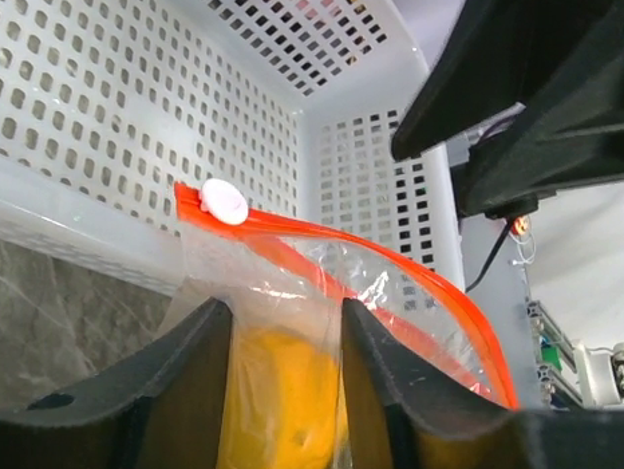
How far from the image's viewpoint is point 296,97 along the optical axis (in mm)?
422

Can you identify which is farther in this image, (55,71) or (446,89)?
(55,71)

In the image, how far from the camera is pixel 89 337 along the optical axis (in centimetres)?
23.2

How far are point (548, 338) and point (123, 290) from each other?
2.978 ft

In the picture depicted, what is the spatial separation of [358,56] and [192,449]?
0.358 meters

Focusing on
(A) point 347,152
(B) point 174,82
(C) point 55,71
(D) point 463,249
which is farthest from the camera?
(D) point 463,249

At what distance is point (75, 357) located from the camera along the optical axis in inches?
8.84

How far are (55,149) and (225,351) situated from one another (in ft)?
0.521

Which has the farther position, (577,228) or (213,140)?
(577,228)

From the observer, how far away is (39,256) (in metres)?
0.223

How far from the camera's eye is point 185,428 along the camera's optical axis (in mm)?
92

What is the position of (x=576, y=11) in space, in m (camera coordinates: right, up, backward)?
(0.107, 0.090, -0.212)

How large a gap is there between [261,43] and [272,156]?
0.080 m

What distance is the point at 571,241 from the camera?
1.362m

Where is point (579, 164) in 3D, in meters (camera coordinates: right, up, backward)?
(0.107, 0.028, -0.210)

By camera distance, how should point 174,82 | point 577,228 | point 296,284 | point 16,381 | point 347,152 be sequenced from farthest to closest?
point 577,228 > point 347,152 > point 174,82 > point 16,381 > point 296,284

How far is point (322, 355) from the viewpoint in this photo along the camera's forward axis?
0.579 feet

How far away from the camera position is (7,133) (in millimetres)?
222

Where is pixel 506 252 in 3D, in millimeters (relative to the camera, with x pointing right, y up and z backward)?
(340, -32, -915)

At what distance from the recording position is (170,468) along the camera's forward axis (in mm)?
83

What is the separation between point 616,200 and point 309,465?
1.289 meters

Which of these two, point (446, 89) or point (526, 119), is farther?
point (446, 89)

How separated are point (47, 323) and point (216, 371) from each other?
133mm
